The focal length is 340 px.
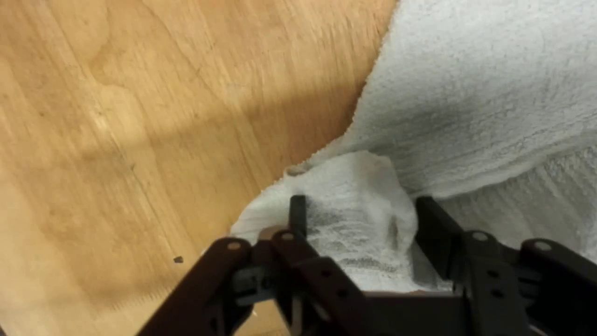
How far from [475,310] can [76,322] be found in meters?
0.258

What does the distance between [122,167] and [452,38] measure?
0.184 meters

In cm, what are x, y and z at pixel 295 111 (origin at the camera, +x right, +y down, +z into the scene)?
(-0.2, -3.1, 17.8)

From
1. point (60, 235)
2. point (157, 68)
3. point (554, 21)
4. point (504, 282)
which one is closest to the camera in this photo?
point (504, 282)

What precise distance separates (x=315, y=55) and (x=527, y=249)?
0.121 metres

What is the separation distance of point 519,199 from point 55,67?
250mm

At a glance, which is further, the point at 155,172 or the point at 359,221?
the point at 155,172

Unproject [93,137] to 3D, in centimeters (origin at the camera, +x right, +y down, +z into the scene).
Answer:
(-11.7, -1.9, 19.4)

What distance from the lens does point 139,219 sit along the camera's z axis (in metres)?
0.206

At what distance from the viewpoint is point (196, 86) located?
7.09 inches

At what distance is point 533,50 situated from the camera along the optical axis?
149 mm

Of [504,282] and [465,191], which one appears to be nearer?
[504,282]

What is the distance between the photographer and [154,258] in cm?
21.2

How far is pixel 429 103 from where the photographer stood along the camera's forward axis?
6.24 inches

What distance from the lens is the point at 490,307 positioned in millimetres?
81

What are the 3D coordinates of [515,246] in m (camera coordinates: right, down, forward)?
(0.104, 0.037, 0.164)

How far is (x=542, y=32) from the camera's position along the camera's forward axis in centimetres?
14.7

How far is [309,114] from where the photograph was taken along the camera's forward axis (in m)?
0.178

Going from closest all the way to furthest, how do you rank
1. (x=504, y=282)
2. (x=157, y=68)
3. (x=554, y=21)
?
1. (x=504, y=282)
2. (x=554, y=21)
3. (x=157, y=68)

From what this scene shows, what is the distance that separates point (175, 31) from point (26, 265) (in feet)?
0.610

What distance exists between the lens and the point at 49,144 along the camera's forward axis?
7.85 inches

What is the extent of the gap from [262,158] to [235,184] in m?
0.022
